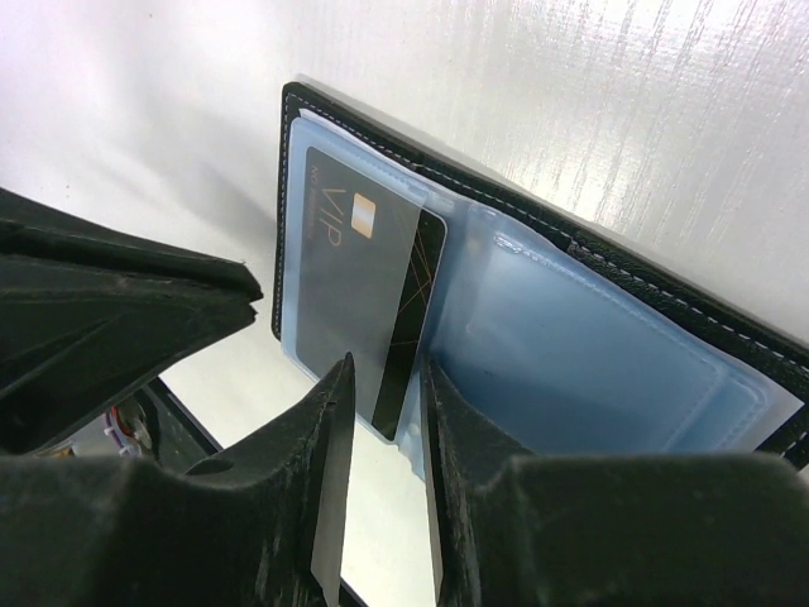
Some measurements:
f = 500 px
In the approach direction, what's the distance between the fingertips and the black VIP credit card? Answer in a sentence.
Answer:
The black VIP credit card is 24mm ahead.
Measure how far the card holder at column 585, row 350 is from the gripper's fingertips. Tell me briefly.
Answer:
Around 61mm, I'd say.
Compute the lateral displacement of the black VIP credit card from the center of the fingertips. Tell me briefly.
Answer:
Close to 4mm left.
